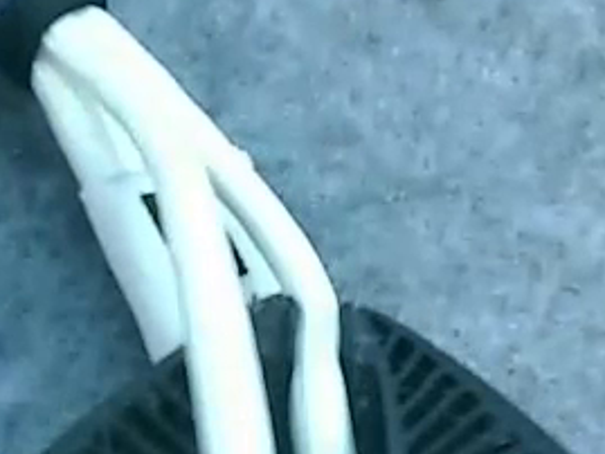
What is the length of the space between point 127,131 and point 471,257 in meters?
0.051

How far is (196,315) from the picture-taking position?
4.21 inches

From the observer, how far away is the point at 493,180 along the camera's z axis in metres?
0.141

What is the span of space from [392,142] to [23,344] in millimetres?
56

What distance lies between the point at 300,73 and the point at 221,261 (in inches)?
1.61

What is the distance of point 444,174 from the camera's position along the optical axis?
0.462 feet

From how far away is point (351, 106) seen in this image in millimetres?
141

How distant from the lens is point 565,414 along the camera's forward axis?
140mm

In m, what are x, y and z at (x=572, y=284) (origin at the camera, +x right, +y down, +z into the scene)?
(0.038, 0.008, 0.140)

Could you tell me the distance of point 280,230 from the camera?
12.1 centimetres

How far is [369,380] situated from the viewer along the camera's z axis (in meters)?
0.113

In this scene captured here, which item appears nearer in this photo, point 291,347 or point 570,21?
point 291,347

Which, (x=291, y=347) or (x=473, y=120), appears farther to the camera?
(x=473, y=120)

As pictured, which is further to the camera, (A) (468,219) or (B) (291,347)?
(A) (468,219)

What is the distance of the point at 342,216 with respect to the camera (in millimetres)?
140

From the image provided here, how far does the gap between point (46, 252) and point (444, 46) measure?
0.201 feet

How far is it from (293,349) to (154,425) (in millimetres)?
19

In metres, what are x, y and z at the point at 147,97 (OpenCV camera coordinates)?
(-0.018, -0.015, 0.115)

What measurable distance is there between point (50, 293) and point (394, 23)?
59 mm

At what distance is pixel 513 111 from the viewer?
0.464 ft

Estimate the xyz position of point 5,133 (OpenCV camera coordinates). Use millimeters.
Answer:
(-40, -13, 140)
